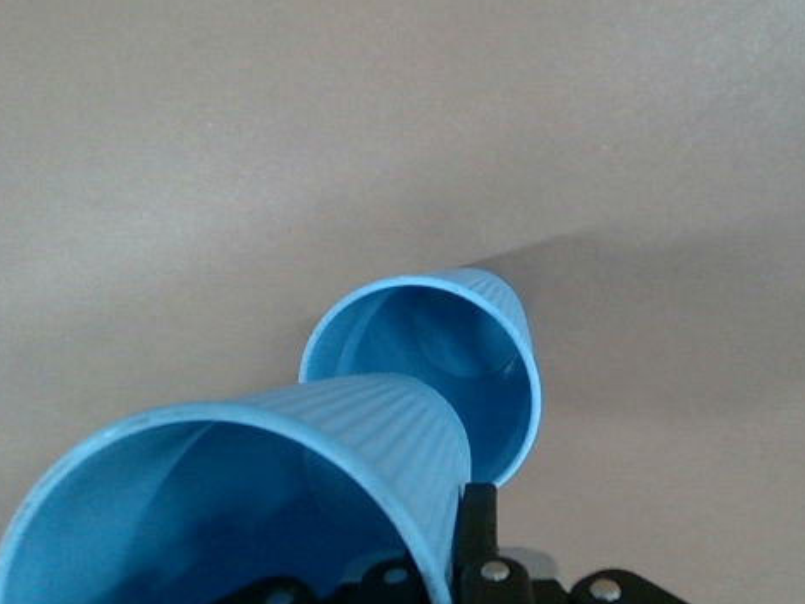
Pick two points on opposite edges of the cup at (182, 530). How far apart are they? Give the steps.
Actual size ≈ 8.1 cm
Edge pixels: (5, 536), (453, 521)
Size in pixels = √((453 - 5)² + (536 - 521)²) = 448 px
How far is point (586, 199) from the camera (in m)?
0.306
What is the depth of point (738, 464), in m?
0.320
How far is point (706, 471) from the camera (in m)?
0.323
